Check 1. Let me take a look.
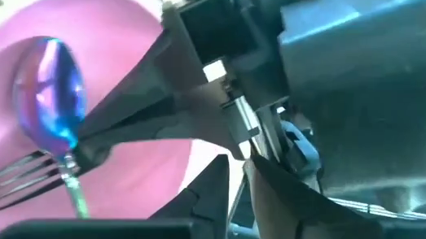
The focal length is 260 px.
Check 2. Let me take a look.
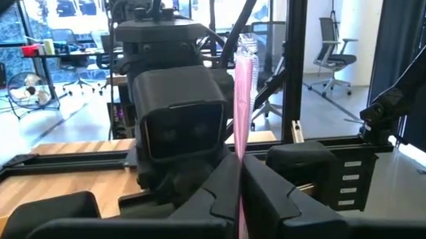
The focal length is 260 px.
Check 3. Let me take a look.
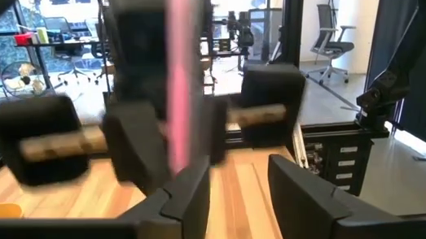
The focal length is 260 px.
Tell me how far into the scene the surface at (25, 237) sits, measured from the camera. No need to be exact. 4 cm
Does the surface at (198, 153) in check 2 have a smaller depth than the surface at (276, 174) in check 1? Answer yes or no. No
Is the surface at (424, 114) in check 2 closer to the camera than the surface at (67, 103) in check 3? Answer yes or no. No
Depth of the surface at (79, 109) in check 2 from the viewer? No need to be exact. 407 cm
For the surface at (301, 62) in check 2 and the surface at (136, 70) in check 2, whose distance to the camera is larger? The surface at (301, 62) in check 2
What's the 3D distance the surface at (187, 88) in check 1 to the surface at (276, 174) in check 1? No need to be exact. 5 cm
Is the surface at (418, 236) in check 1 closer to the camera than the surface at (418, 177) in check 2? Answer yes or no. Yes
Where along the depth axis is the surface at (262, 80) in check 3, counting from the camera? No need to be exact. 19 cm
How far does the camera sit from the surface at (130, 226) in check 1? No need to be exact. 3 cm
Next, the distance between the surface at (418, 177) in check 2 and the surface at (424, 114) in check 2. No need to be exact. 58 cm
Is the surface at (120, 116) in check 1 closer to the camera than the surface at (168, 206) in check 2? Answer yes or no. Yes
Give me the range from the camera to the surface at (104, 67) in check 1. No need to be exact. 19 cm
